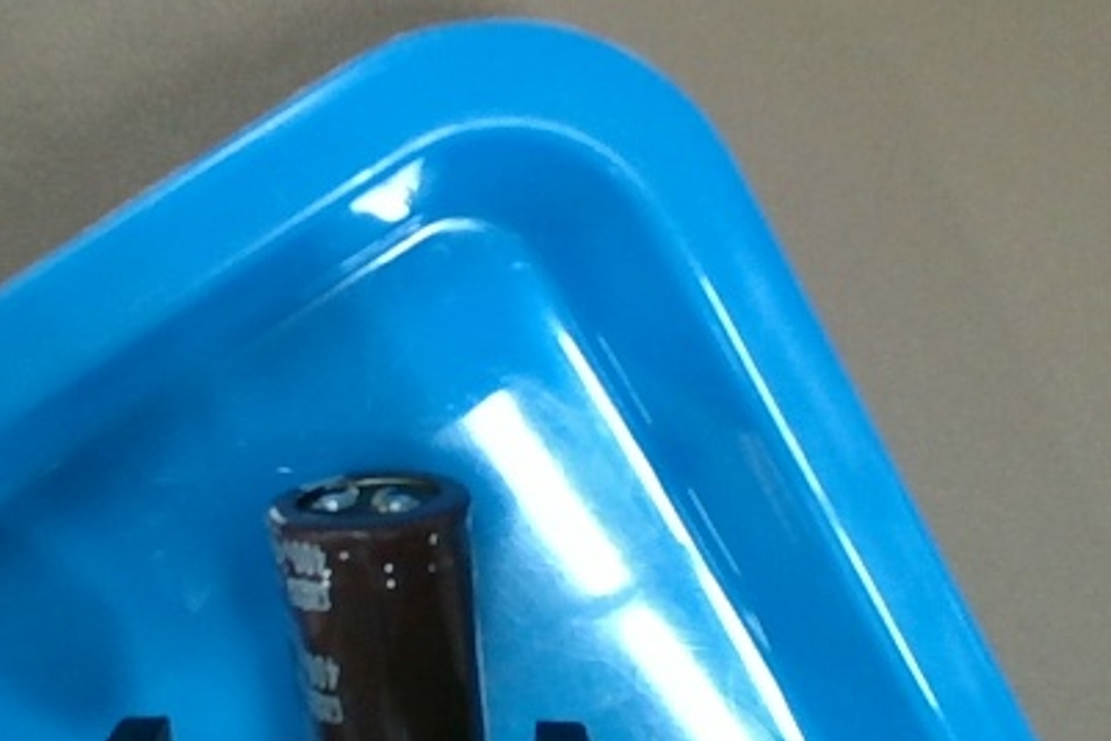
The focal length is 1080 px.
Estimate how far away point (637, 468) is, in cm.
17.5
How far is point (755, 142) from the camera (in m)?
0.171
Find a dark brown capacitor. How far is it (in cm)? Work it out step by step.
Position in the image: (385, 687)
Opposite edges: (311, 706), (479, 693)
Span in pixels = √((479 − 311)² + (706 − 693)²) = 169 px
Real span ≈ 2.4 cm
Distance = focal length × real span ÷ span in pixels = 1080 × 2.4 ÷ 169 = 15.3 cm
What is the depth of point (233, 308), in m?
0.146
